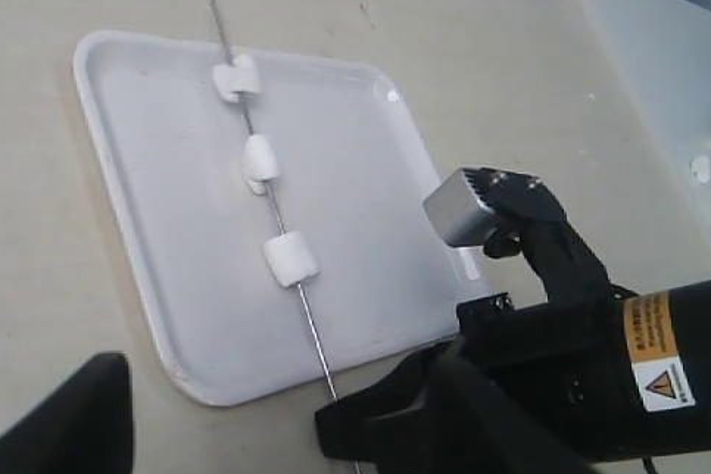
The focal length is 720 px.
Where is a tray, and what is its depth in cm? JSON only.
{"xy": [172, 187], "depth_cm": 35.5}
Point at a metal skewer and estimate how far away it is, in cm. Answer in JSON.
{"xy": [312, 326], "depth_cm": 37.1}
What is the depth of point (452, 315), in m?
0.453
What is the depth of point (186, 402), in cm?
30.8
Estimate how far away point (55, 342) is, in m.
0.284
